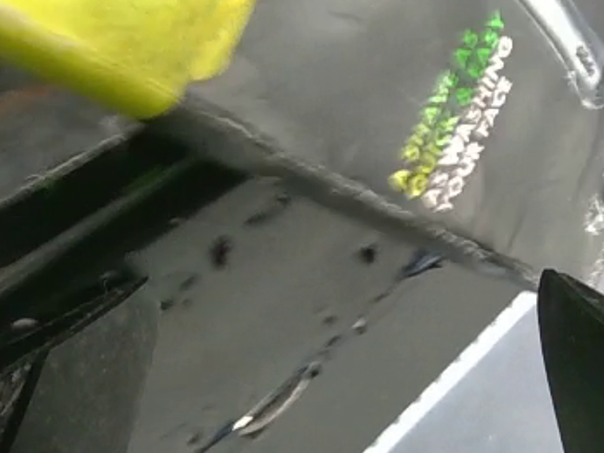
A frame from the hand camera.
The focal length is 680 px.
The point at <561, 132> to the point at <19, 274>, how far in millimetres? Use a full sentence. The point at <561, 132> and the point at <19, 274> sit about 116 mm from each other.
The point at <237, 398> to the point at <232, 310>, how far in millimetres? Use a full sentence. The point at <237, 398> and the point at <232, 310> sit about 26 mm from each other.
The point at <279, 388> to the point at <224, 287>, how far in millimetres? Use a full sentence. The point at <279, 388> and the point at <224, 287> sit about 39 mm from each other.
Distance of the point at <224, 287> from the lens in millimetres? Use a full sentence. Along the camera's viewing axis, the point at <224, 287> is 166 mm out.
